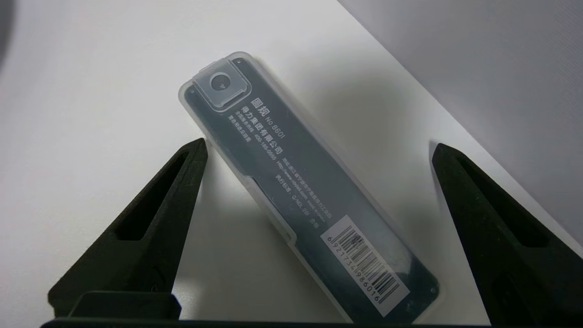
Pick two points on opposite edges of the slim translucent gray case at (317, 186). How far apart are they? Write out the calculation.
Real size ≈ 3.3 cm
Edge pixels: (273, 222), (344, 166)
Apparent size = √((344 - 273)² + (222 - 166)²) = 90 px
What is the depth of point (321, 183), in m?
0.107
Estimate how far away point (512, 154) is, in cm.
13.4
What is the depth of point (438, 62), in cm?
13.6
